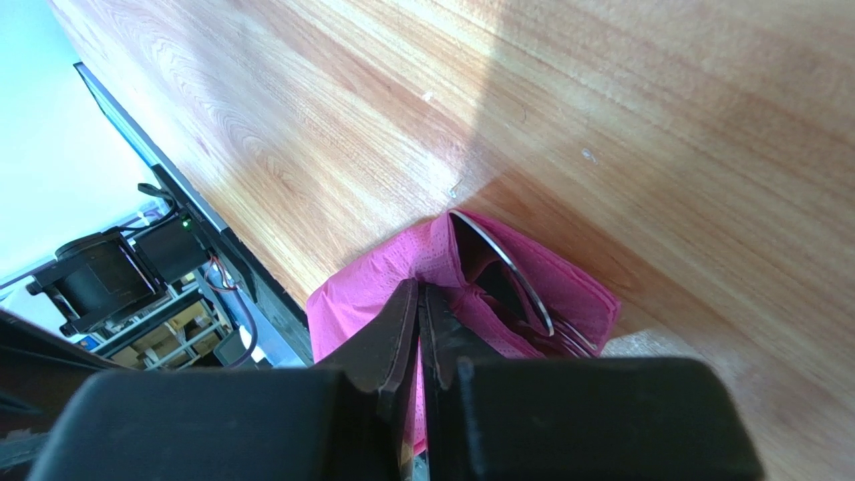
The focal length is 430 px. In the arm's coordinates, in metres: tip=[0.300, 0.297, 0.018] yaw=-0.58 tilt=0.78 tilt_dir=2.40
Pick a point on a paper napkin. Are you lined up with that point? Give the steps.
Paper napkin: at (372, 285)
Where the gripper would land if it went straight down: (435, 276)
Offset right in the image ≈ -0.021 m
Offset up in the image ≈ -0.011 m
Image right, in the arm's axes = (cos(yaw), sin(yaw)) = (cos(-0.58), sin(-0.58)) = (0.836, -0.548)
Image up, in the arm's axes = (-sin(yaw), cos(yaw)) = (0.548, 0.836)
Move = offset right × image right + offset up × image up = -0.021 × (0.836, -0.548) + (-0.011) × (0.548, 0.836) = (-0.024, 0.002) m
Target = tip + move = (0.300, 0.297) + (-0.024, 0.002) = (0.276, 0.299) m
Distance to move = √((-0.024)² + 0.002²) = 0.024 m
Lined up (within 0.02 m)? 0.024 ≥ 0.02, so no
